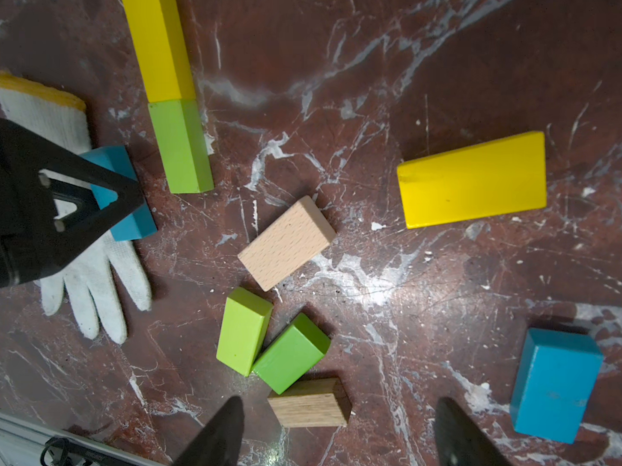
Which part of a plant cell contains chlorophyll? The chloroplasts
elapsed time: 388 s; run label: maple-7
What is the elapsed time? The elapsed time is 388 s.
What's the z-distance of the browner block near x=311, y=403 from the camera? Round it. Write numbers in words. eight inches
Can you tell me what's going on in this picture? Colored and plain wooden blocks are scattered on a scuffed reddish-brown surface, with a work glove and a black gripper holding or reaching over a blue block on the left.
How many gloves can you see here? There is one glove.
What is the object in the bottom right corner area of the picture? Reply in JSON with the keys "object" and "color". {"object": "block", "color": "blue"}
